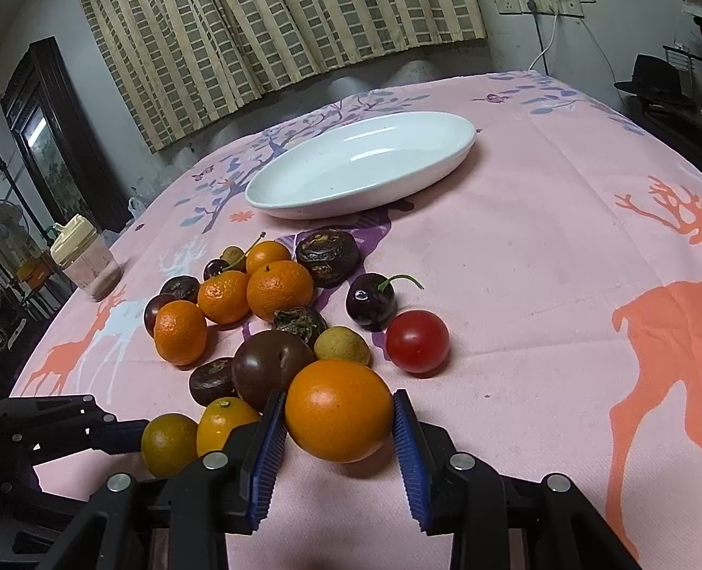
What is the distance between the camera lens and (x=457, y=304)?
0.175 meters

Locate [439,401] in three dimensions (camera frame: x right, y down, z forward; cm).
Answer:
(3.9, 5.0, 13.4)

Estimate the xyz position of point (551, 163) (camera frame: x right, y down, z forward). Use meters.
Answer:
(0.183, -0.116, 0.250)

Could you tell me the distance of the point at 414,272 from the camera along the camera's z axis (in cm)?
20.7

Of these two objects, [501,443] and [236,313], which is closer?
[501,443]

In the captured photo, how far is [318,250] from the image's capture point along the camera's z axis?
0.222 metres

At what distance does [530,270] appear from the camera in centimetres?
17.3

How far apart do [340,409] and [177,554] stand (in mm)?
65

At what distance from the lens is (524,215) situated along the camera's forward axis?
0.211m

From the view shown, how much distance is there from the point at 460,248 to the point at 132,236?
0.607 metres

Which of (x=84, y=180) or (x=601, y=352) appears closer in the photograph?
(x=601, y=352)

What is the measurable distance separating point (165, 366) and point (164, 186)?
49.66 inches

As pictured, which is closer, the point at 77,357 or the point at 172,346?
the point at 172,346

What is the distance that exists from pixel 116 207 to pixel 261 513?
187.5 centimetres

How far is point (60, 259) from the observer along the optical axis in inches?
13.28

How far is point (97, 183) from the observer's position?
128.5 centimetres

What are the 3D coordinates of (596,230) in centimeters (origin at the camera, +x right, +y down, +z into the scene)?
(16.2, -4.0, 17.4)

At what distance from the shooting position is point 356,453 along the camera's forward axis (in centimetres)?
9.9

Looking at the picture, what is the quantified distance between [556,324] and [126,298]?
16.97 inches

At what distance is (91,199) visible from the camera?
127.9 centimetres

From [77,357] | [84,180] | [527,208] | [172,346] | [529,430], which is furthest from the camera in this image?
[84,180]

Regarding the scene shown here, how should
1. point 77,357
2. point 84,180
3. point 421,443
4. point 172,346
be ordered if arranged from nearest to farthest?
1. point 421,443
2. point 172,346
3. point 77,357
4. point 84,180

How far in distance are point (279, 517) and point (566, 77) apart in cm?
138.1
